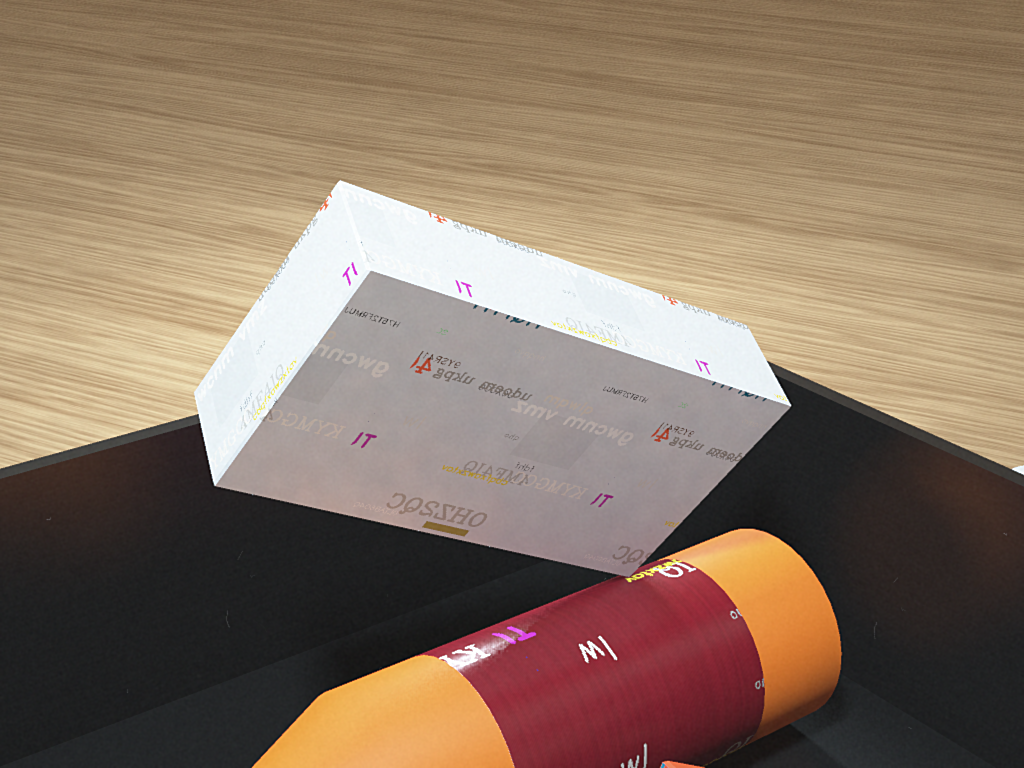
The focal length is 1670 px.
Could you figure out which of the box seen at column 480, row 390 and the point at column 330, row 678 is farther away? the point at column 330, row 678
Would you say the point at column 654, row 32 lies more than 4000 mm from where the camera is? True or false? false
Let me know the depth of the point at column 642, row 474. 572 mm
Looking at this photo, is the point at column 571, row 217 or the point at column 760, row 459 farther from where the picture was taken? the point at column 571, row 217
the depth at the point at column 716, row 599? 602 mm
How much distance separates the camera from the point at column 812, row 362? 995 mm
